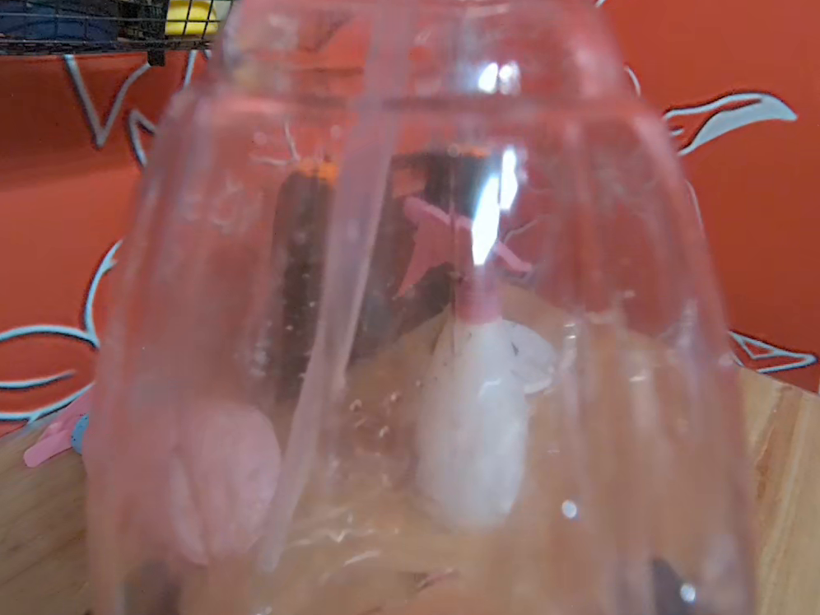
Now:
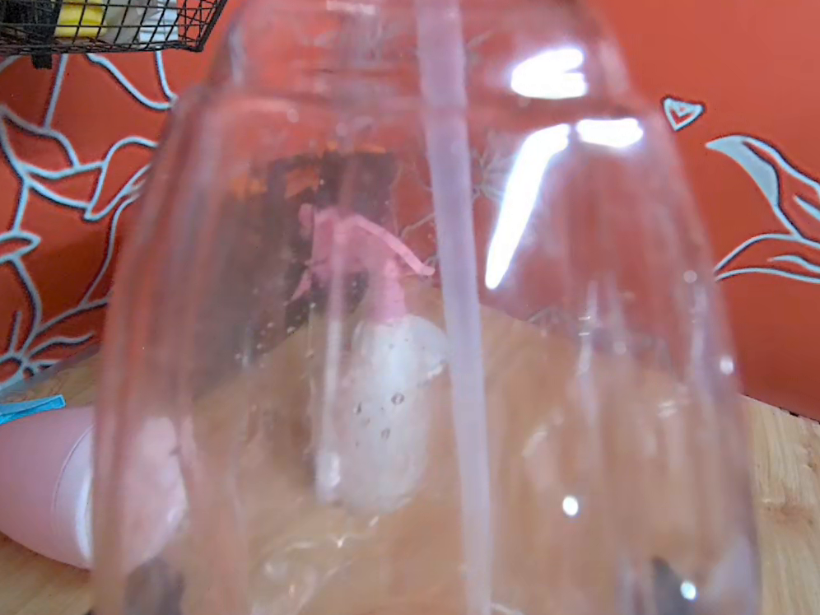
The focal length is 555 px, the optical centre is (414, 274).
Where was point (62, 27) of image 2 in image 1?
[172, 22]
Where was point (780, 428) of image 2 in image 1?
out of view
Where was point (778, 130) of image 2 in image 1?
out of view
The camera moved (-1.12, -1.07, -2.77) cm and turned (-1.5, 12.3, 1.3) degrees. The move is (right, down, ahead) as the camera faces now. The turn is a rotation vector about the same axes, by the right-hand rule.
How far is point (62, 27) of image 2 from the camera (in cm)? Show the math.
In image 1: (172, 22)
Lens distortion: small, but non-square pixels can throw off triangulation
Depth: about 29.2 cm
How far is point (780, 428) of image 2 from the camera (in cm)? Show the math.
In image 1: out of view, so can't triangulate
Depth: about 55.4 cm
